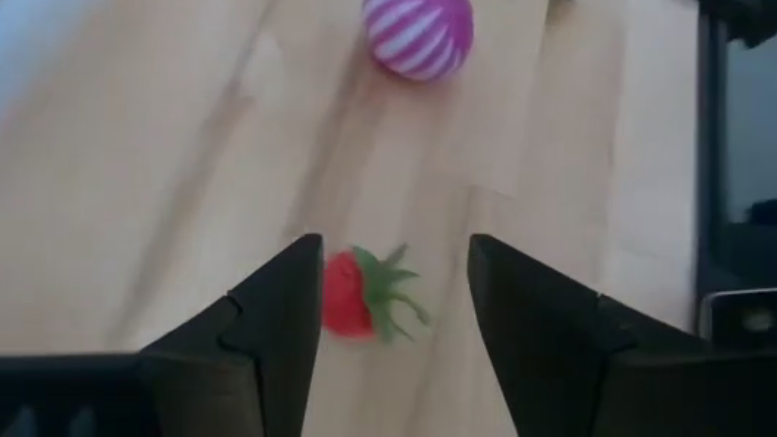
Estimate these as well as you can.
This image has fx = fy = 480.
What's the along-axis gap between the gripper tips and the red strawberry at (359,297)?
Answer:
about 4.8cm
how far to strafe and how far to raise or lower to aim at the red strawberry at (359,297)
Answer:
left by 0.9cm, down by 4.3cm
